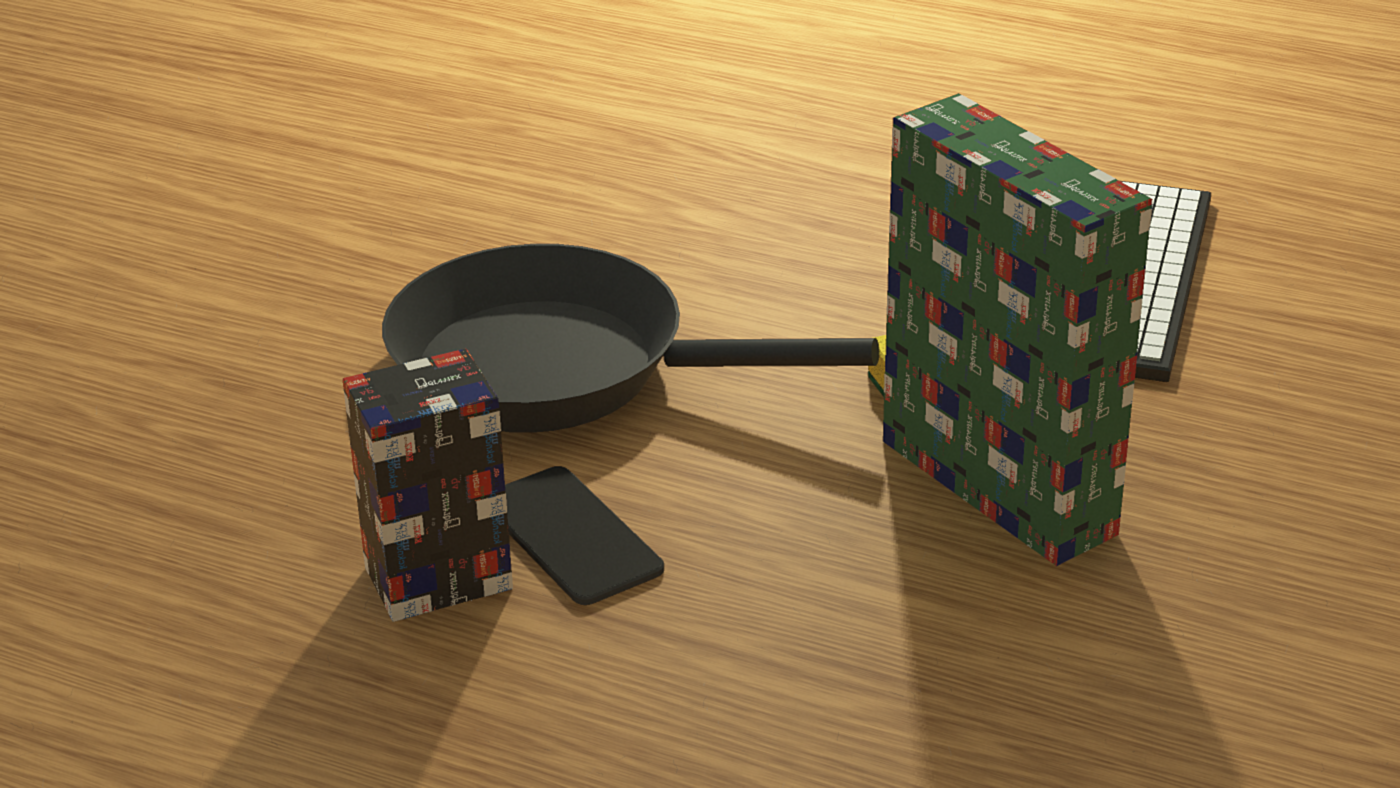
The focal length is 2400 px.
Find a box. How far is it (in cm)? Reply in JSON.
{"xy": [1012, 323], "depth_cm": 166.6}
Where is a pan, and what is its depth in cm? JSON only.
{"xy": [571, 331], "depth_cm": 198.9}
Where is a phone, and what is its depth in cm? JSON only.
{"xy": [577, 537], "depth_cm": 174.8}
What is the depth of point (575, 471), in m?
1.83
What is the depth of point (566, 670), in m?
1.64
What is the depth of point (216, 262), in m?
2.10
